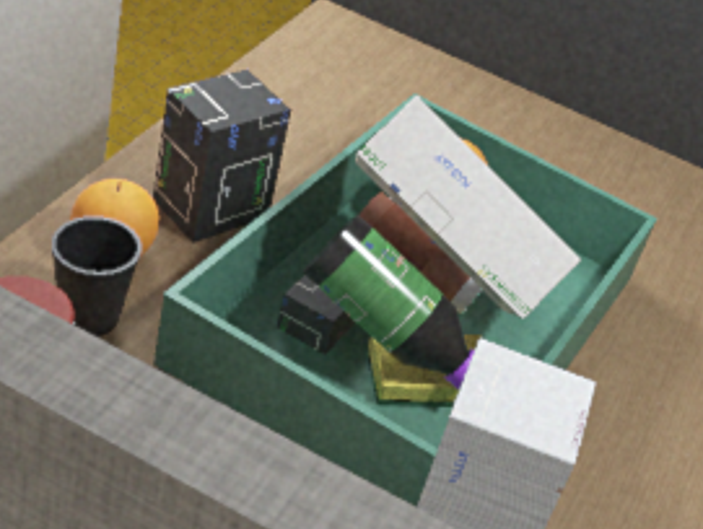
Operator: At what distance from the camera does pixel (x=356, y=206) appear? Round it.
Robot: 118 centimeters
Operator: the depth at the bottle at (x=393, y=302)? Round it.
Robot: 95 centimeters
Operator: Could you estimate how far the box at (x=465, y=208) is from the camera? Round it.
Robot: 94 centimeters
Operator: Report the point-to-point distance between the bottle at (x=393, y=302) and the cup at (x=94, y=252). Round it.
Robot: 24 centimeters
